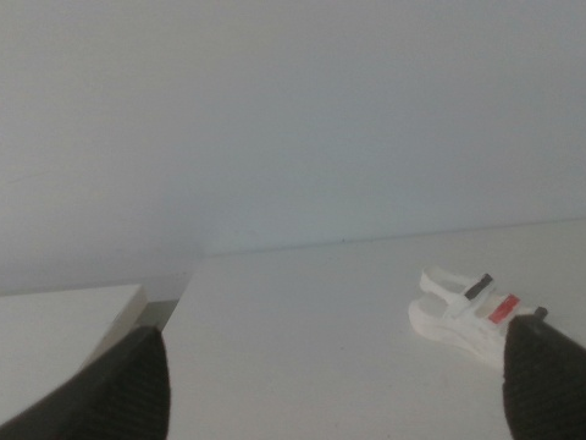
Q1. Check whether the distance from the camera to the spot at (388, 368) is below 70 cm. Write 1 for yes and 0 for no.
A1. 1

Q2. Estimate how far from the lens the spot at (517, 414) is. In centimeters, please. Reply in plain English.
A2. It's roughly 10.9 cm from the lens.

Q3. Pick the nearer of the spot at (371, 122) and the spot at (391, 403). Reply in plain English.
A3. The spot at (391, 403), I think.

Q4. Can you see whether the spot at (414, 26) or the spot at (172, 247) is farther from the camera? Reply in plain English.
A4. Farther: the spot at (172, 247)

